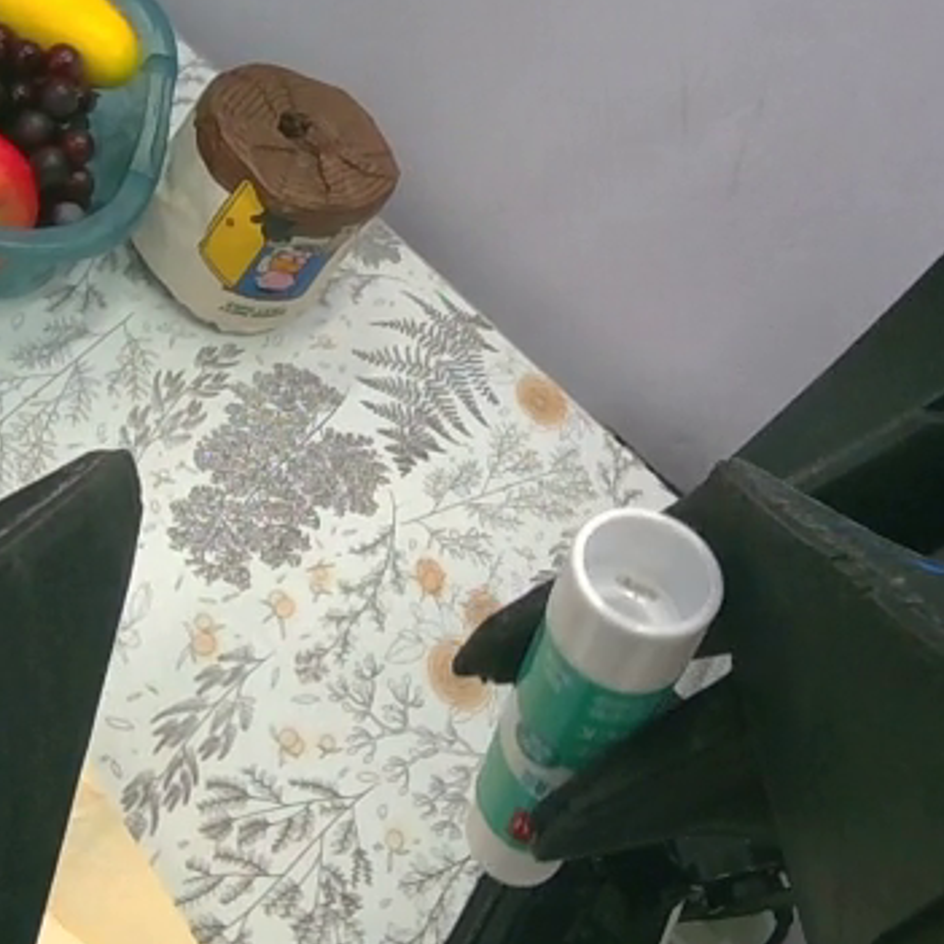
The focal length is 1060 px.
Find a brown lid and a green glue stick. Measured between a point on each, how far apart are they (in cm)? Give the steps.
Brown lid: at (283, 130), depth ≈ 59.0 cm
Green glue stick: at (638, 593), depth ≈ 13.0 cm
Gap across the image ≈ 18.8 cm
Depth gap = 59.0 − 13.0 = 46.0 cm
Distance = √(gap across the image² + depth gap²) = √(18.8² + 46.0²) = 49.7 cm
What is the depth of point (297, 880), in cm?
46.6
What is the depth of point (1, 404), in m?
0.53
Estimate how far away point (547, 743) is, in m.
0.14
